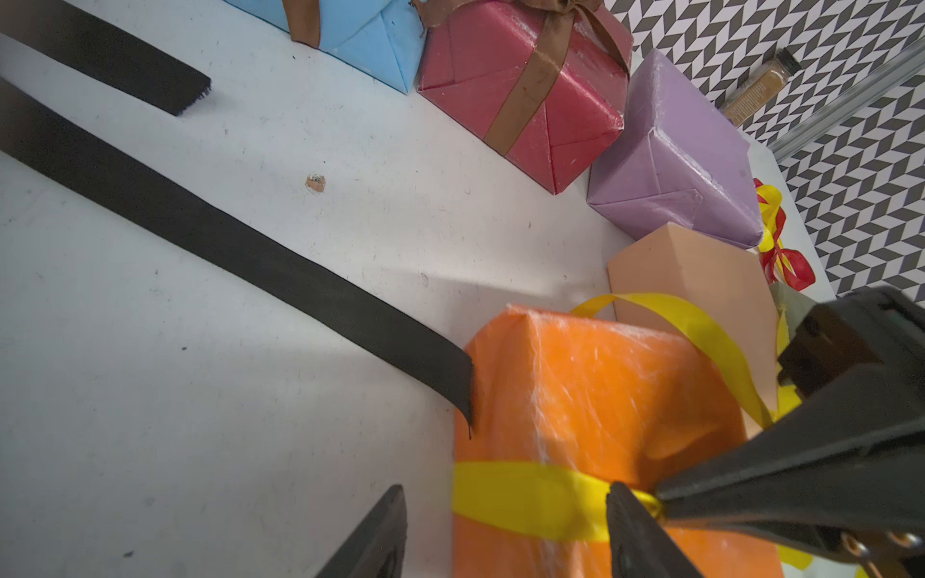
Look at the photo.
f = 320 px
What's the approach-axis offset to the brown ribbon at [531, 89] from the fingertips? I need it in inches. Around 7.5 in to go.
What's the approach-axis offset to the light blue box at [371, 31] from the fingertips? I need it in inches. Around 7.4 in to go.
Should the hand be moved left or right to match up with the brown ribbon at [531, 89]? The answer is right.
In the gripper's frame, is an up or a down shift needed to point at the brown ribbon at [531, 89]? To aim directly at the brown ribbon at [531, 89], the end effector must shift, in its own frame, up.
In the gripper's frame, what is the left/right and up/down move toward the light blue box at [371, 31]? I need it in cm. To line the gripper up with the light blue box at [371, 31] in its own frame, it should move 6.9 cm left and 13.8 cm up.
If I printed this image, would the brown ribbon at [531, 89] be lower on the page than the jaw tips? No.
